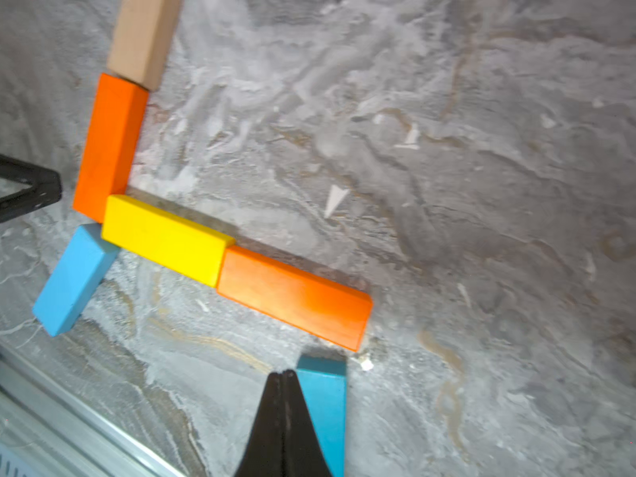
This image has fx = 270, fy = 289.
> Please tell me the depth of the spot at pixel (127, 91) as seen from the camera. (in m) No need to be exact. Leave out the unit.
0.15
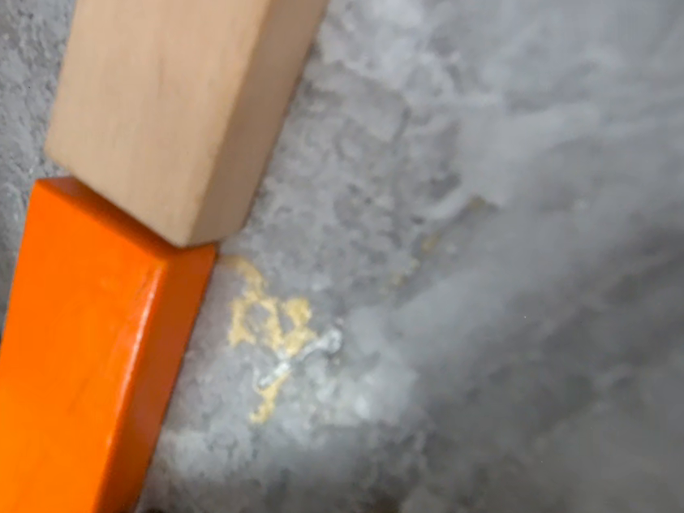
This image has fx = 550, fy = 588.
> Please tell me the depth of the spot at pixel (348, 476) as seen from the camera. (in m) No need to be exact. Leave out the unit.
0.08
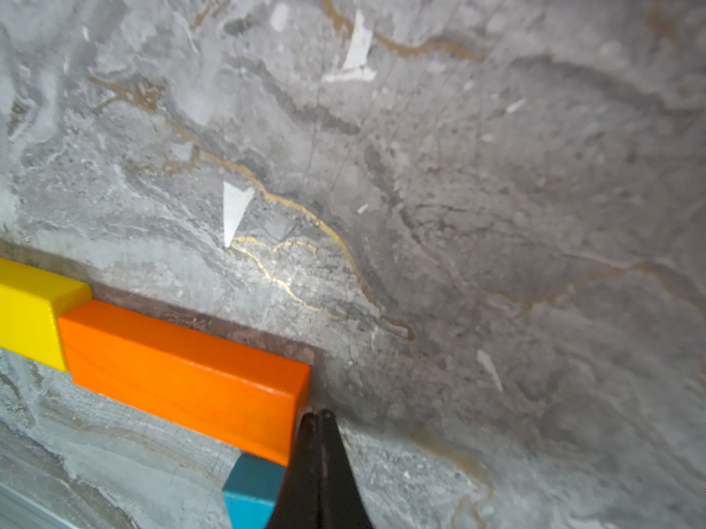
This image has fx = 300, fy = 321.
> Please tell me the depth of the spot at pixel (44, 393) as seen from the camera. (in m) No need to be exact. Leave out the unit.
0.13
